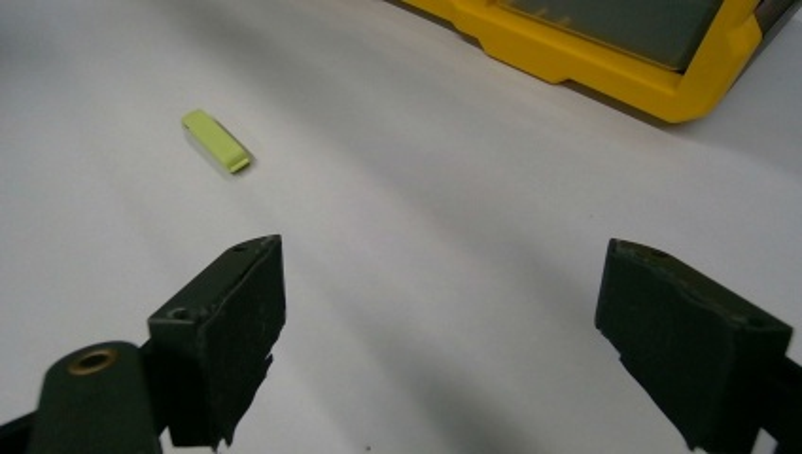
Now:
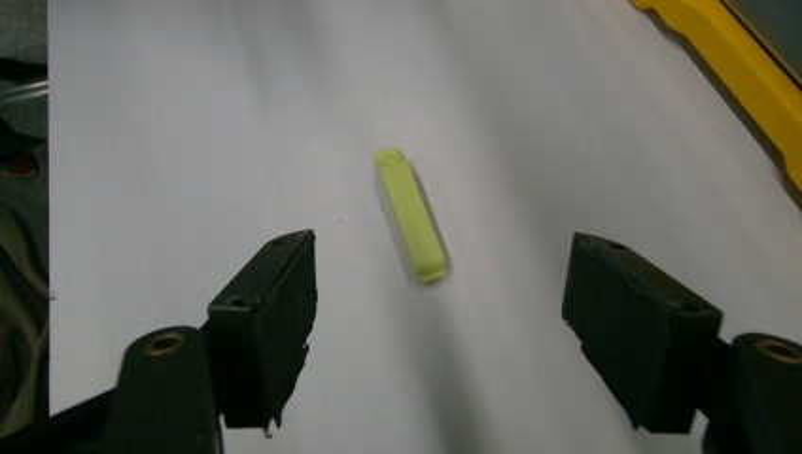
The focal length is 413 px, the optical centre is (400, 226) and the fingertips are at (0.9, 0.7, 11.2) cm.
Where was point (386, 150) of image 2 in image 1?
[189, 111]
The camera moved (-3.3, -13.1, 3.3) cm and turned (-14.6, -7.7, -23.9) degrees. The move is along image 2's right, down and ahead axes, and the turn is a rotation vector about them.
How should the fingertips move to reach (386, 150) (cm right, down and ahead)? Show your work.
Same point in image 1: (189, 111)
Lens distortion: small
With the camera's turn undone = (189, 111) rotated by (14.6, 7.7, 23.9) degrees = (321, -76)
Shift in y = -76 - 150 = -226 px
Pixels from centre = -76 - 226 = -302 px
Depth = (focal length * move down - pixels from centre * move ahead) / shift = (413 * (-13.1) - (-302) * 3.3) / (-226) = (-5410.3 - (-996.6)) / (-226) = -4413.7 / (-226) = 19.5 cm
Right of the camera = (x - centre x) * depth / focal length = (386 - 400) * 19.5 / 413 = -0.7 cm
Down from the camera = (y - centre y) * depth / focal length = (150 - 226) * 19.5 / 413 = -3.6 cm
From the fingertips = (right, down, depth) - fingertips = (-0.7, -3.6, 19.5) - (0.9, 0.7, 11.2) = (-1.6, -4.3, 8.3) cm
Between the fingers? no
